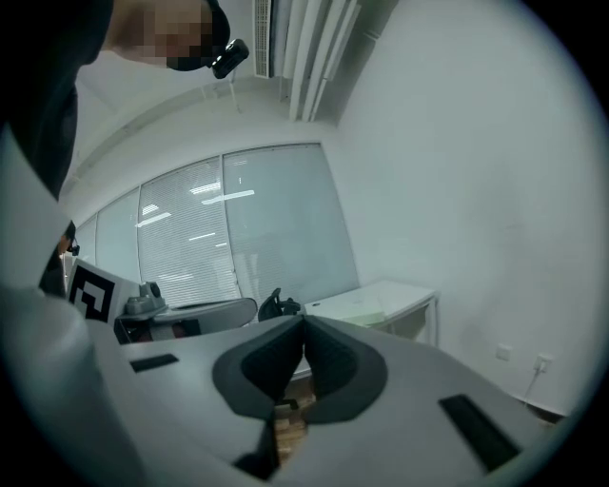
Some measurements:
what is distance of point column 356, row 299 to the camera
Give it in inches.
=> 39.8 in.
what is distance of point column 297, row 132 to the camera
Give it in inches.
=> 55.4 in.
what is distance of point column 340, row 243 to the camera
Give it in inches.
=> 52.4 in.
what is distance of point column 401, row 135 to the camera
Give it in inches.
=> 29.9 in.
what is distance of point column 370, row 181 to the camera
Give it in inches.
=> 48.3 in.
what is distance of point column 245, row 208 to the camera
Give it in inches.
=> 48.2 in.
